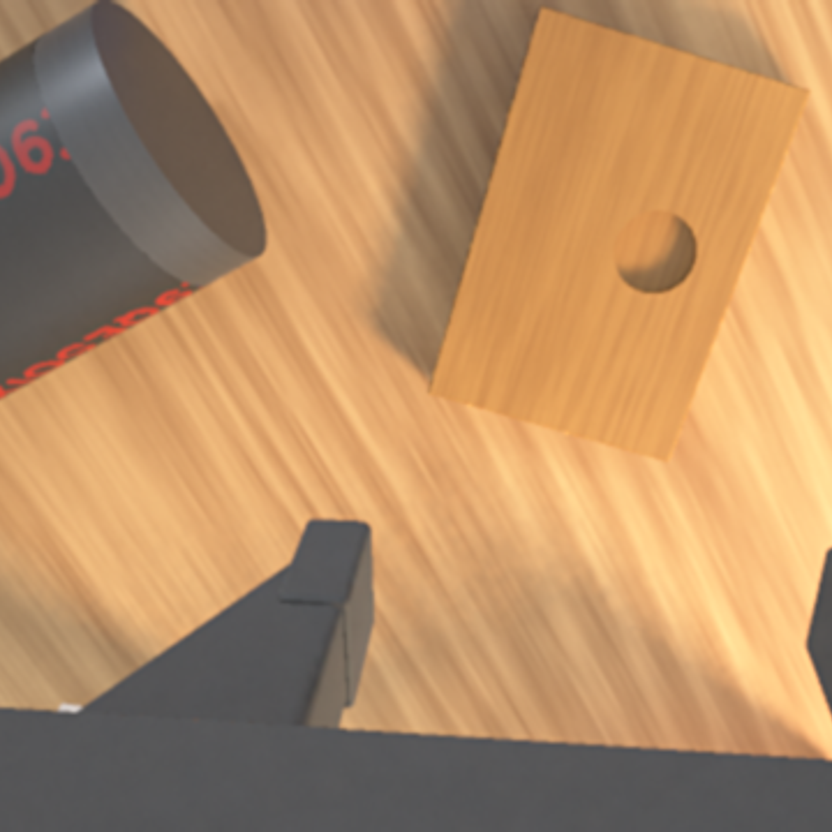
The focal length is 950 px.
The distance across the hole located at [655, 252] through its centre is 0.9 inches.
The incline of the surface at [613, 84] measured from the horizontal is 0 deg.
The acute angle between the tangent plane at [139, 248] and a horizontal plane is 35 deg.
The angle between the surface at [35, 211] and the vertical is 85 deg.
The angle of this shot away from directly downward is 19 deg.
